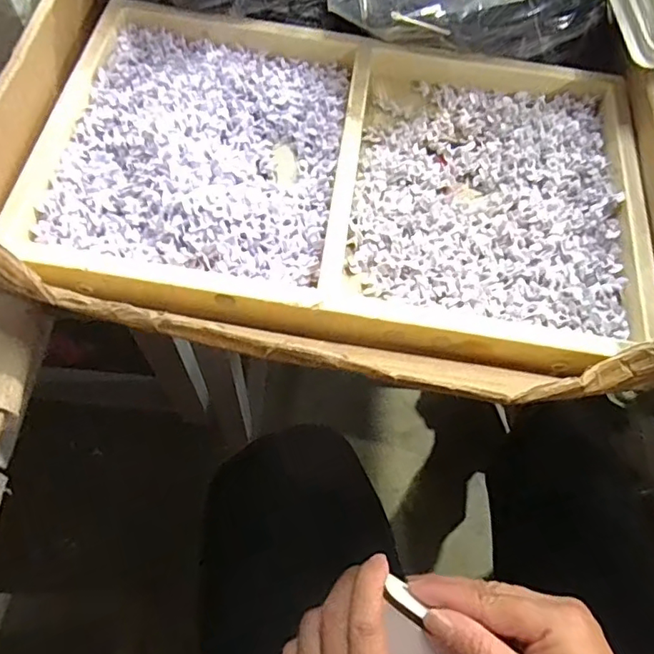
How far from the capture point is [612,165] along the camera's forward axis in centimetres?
31.5

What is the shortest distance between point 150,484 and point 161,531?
0.083m

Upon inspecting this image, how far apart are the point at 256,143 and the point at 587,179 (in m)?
0.189

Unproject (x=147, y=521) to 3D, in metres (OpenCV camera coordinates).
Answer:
(-0.320, 0.346, 0.974)

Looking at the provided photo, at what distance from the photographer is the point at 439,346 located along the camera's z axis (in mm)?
269

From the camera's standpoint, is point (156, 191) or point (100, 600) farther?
point (100, 600)

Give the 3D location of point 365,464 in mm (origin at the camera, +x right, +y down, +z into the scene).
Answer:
(70, 251, 1011)

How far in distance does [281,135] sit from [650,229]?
0.207m

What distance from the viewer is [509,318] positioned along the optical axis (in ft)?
0.909

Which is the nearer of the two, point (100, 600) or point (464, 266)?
point (464, 266)

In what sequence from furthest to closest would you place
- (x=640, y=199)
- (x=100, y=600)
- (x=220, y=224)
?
1. (x=100, y=600)
2. (x=640, y=199)
3. (x=220, y=224)

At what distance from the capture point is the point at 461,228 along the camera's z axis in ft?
0.978

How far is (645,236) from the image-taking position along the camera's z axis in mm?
291

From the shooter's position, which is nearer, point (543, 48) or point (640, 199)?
point (640, 199)

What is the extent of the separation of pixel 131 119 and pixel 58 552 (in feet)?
2.691

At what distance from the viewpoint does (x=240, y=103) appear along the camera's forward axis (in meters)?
0.312

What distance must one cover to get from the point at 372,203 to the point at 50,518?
2.763 feet

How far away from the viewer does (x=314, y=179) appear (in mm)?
305

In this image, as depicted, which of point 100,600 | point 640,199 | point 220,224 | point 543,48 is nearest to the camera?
point 220,224

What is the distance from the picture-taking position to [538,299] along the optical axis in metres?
0.281

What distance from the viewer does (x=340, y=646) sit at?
11.69 inches

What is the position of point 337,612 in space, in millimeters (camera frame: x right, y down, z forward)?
(6, 157, 305)

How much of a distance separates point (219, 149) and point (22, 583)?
0.829 metres
